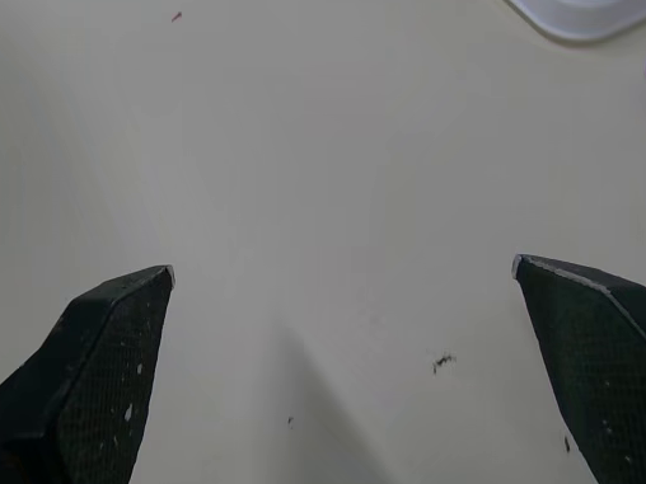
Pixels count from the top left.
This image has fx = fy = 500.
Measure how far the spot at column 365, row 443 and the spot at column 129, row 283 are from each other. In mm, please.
The distance is about 87mm.
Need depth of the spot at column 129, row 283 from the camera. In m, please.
That's 0.085m.
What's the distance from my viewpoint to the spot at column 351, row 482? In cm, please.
The camera is 13.8cm from the spot at column 351, row 482.
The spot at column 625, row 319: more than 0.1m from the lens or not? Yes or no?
no
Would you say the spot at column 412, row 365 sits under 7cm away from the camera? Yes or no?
no
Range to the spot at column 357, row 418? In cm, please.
I'd estimate 14.5cm.
